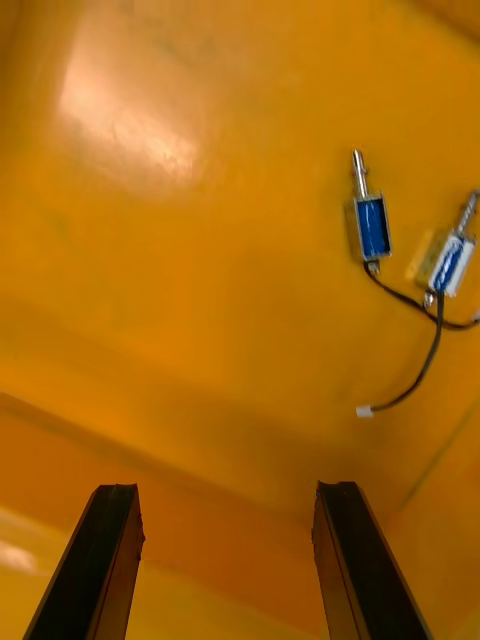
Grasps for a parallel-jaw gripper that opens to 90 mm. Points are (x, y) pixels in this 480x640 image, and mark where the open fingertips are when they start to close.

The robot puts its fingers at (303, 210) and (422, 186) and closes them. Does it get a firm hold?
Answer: Yes

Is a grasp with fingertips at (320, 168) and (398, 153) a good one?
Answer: No

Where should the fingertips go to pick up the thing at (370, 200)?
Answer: [[326, 210], [403, 197]]

